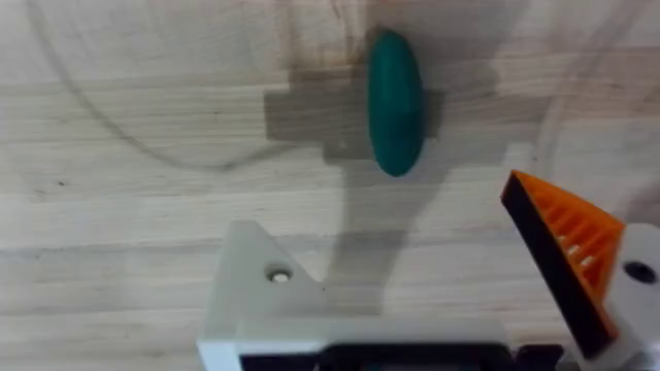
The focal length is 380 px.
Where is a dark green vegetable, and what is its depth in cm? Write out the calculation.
Location: (395, 100)
Edge pixels: (393, 31), (398, 176)
Span in pixels = sqrt((398 - 393)**2 + (176 - 31)**2) = 145 px
Real span ~ 8.6 cm
Distance = focal length * real span / span in pixels = 380 * 8.6 / 145 = 22.5 cm
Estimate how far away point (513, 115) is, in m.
0.249
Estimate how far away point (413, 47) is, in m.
0.229
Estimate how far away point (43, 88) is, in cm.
24.0
